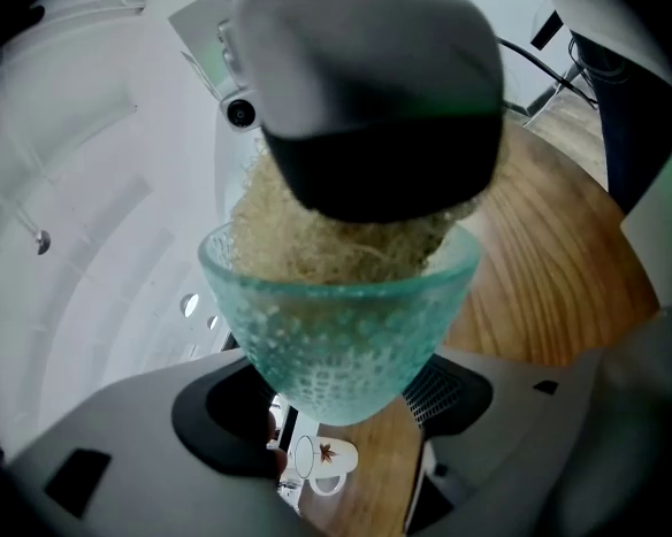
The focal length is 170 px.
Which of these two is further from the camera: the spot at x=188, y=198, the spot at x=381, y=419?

The spot at x=188, y=198

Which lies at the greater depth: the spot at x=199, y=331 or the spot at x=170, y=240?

The spot at x=199, y=331

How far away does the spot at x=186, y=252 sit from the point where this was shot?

3.33 m

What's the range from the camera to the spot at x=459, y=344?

0.20 m

